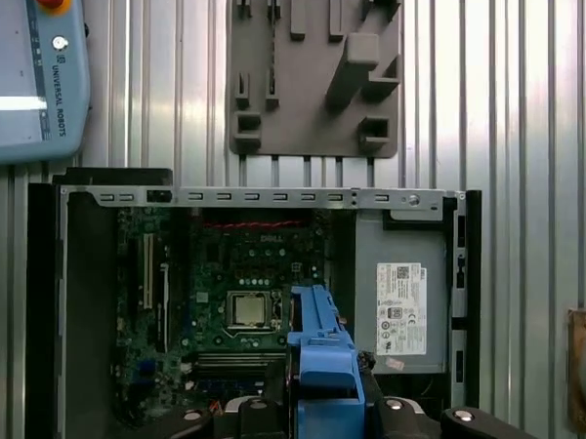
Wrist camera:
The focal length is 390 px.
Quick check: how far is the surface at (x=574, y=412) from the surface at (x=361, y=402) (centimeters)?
53.2 cm
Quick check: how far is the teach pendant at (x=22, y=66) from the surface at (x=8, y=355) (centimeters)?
33.9 cm
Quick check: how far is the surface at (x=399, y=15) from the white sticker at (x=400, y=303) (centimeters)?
37.0 cm
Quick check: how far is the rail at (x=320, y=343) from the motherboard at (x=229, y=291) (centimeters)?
32.7 cm
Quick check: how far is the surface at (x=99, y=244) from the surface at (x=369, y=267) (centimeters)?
27.0 cm
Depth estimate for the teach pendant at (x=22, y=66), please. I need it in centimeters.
43.2 cm
